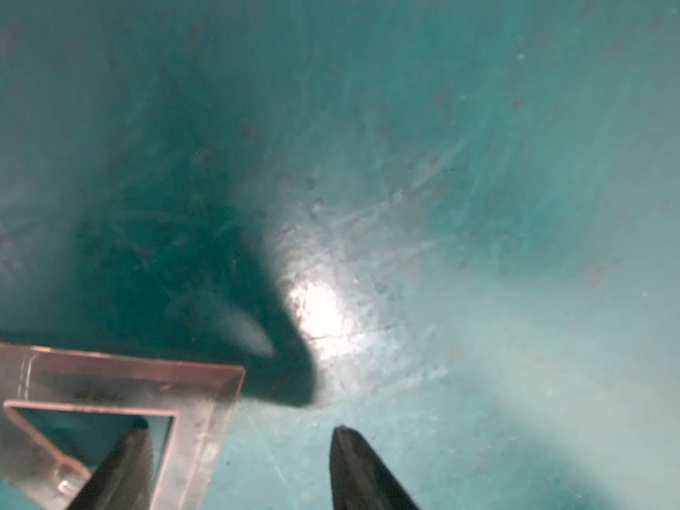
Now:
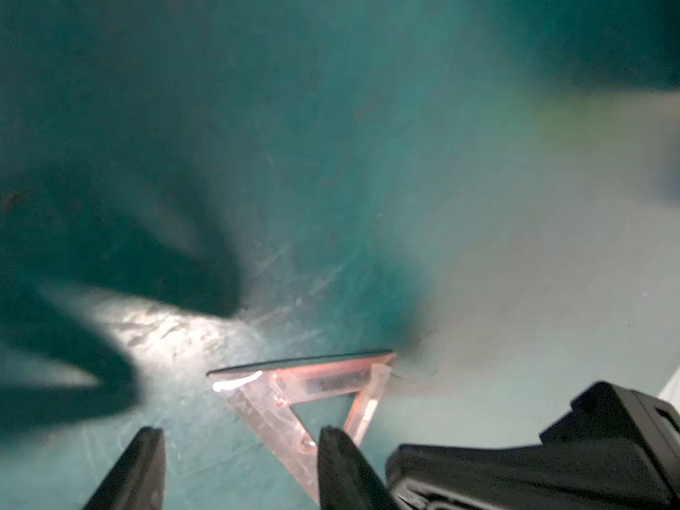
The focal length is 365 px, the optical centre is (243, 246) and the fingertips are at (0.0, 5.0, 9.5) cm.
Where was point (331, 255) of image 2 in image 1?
[443, 124]
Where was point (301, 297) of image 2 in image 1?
[402, 189]
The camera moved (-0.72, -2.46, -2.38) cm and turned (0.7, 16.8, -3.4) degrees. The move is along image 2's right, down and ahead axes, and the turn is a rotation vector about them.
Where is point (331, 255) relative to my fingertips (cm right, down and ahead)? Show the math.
Same point in image 1: (443, 124)
Lens distortion: small
With the camera's turn undone = (443, 124) rotated by (-0.7, -16.8, 3.4) degrees = (325, 149)
Shift in y = 149 - 255 = -106 px
Pixels from centre = 149 - 246 = -97 px
Depth = (focal length × move down - pixels from centre × move ahead) / shift = (365 × (-2.46) - (-97) × (-2.38)) / (-106) = (-897.9 - 230.86) / (-106) = -1128.76 / (-106) = 10.6 cm
Right of the camera = (x - centre x) × depth / focal length = (331 - 243) × 10.6 / 365 = 2.6 cm
Down from the camera = (y - centre y) × depth / focal length = (255 - 246) × 10.6 / 365 = 0.3 cm
Offset = (right, down, depth) - fingertips = (2.6, 0.3, 10.6) - (0.0, 5.0, 9.5) = (2.6, -4.7, 1.1) cm
Between the fingers? no
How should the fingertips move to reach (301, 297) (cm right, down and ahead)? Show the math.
Same point in image 1: (402, 189)
Lens distortion: small
With the camera's turn undone = (402, 189) rotated by (-0.7, -16.8, 3.4) degrees = (289, 204)
Shift in y = 204 - 297 = -93 px
Pixels from centre = 204 - 246 = -42 px
Depth = (focal length × move down - pixels from centre × move ahead) / shift = (365 × (-2.46) - (-42) × (-2.38)) / (-93) = (-897.9 - 99.96) / (-93) = -997.86 / (-93) = 10.7 cm
Right of the camera = (x - centre x) × depth / focal length = (301 - 243) × 10.7 / 365 = 1.7 cm
Down from the camera = (y - centre y) × depth / focal length = (297 - 246) × 10.7 / 365 = 1.5 cm
Offset = (right, down, depth) - fingertips = (1.7, 1.5, 10.7) - (0.0, 5.0, 9.5) = (1.7, -3.5, 1.2) cm
Between the fingers? no
